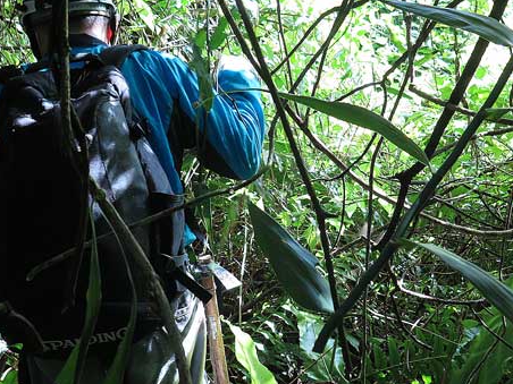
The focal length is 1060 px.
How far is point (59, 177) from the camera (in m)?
2.067
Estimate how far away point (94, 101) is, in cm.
204.9
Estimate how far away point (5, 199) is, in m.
2.054
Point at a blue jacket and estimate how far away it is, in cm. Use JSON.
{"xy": [152, 103], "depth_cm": 228.8}
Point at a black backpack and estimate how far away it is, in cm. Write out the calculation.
Location: (69, 212)
Edge pixels: (65, 352), (76, 58)
Apparent span = √((76 − 65)² + (352 − 58)²) = 294 px
Physical span ≈ 57.8 cm
Distance = focal length × physical span / apparent span = 1060 × 57.8 / 294 = 208.4 cm
